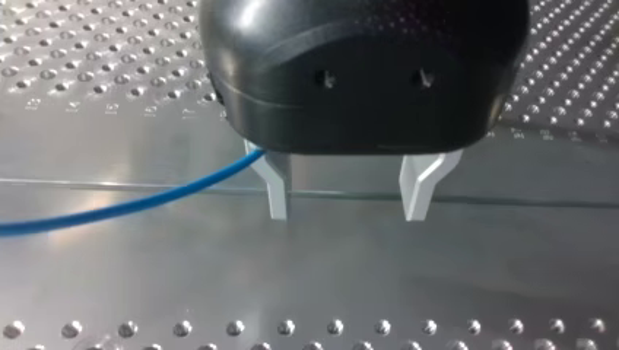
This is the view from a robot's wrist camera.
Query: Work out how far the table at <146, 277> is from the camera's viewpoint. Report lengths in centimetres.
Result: 18.4 cm.
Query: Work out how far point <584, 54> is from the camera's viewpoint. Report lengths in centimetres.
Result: 35.3 cm.
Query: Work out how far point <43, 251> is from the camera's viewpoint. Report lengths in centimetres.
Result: 18.5 cm.
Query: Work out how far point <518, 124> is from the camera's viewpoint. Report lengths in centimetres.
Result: 28.5 cm.
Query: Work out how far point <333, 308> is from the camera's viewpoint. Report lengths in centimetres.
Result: 18.7 cm.
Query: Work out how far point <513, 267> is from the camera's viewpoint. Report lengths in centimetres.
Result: 21.3 cm.
